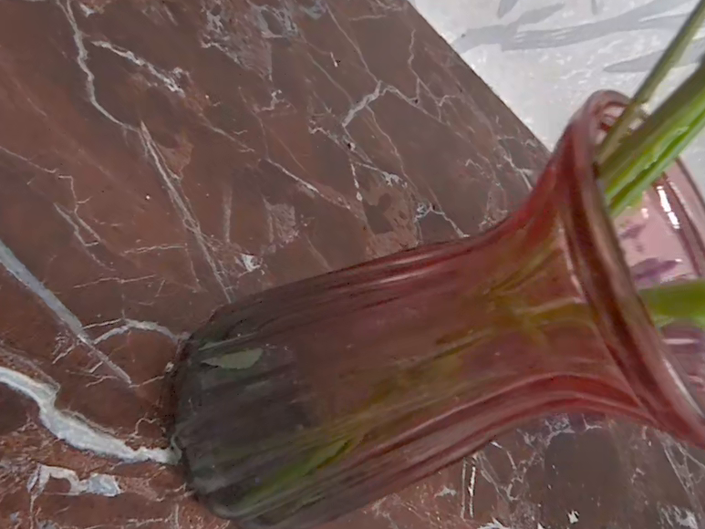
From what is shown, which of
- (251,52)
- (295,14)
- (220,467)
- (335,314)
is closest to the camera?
(335,314)

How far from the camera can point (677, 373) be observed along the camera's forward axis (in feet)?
0.46

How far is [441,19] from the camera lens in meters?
0.66

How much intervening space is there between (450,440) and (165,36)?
0.921 feet

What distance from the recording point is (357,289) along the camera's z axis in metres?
0.22

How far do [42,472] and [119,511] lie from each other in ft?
0.12

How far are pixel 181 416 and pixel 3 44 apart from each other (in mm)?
188

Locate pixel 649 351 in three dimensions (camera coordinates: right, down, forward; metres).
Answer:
(0.067, 0.018, 0.140)

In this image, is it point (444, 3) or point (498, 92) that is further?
point (498, 92)

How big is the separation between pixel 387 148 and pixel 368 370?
0.30m

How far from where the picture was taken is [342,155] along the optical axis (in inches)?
17.60

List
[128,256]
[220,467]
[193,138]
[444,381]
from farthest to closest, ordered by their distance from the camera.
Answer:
1. [193,138]
2. [128,256]
3. [220,467]
4. [444,381]

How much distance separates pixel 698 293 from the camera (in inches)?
5.33

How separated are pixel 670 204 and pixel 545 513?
0.33 meters

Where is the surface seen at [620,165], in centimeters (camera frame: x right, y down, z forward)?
(6.7, -2.3, 15.6)

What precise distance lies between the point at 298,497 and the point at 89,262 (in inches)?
5.49

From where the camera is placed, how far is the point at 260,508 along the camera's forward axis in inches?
10.03

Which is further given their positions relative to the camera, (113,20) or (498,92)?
(498,92)

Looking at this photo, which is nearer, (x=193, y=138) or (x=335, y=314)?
(x=335, y=314)

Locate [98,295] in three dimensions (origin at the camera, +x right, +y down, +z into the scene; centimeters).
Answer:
(-11.8, 1.3, 28.2)

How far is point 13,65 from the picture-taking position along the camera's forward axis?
0.953 feet

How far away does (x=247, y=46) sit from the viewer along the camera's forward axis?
1.365ft

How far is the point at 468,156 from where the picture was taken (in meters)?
0.58
